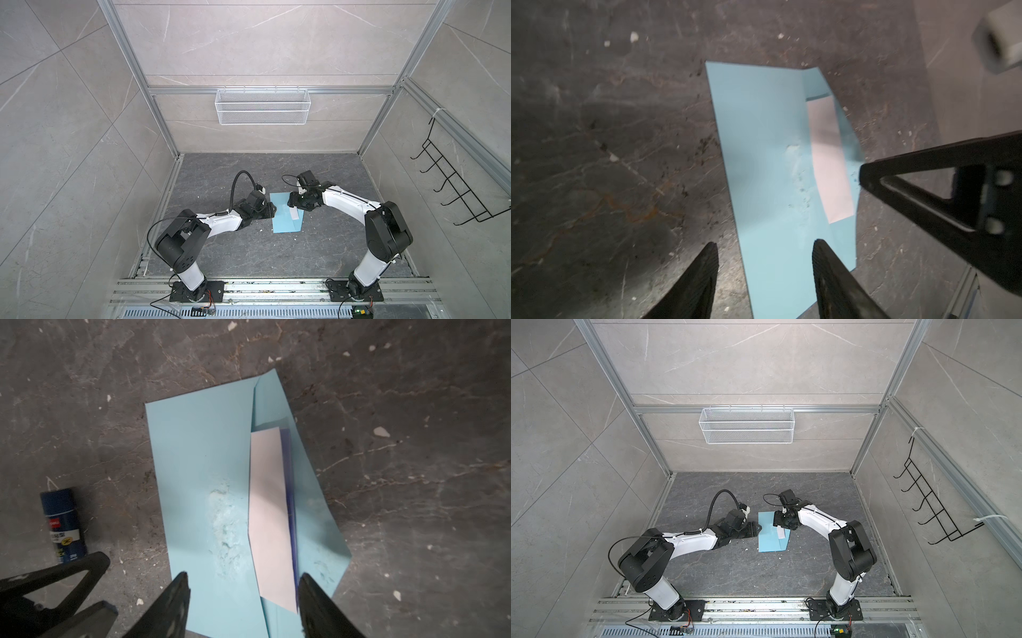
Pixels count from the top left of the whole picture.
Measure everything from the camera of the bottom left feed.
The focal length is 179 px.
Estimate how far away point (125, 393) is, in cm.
17.1
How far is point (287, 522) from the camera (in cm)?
13.2
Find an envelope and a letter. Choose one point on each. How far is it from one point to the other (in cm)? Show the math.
Envelope: at (194, 457), depth ≈ 15.7 cm
Letter: at (269, 512), depth ≈ 13.8 cm
Offset in the image plane ≈ 7.6 cm
Depth offset = 15.7 - 13.8 = 1.9 cm
Distance = √(offset in the image plane² + depth offset²) = √(7.6² + 1.9²) = 7.8 cm
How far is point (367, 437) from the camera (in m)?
0.114
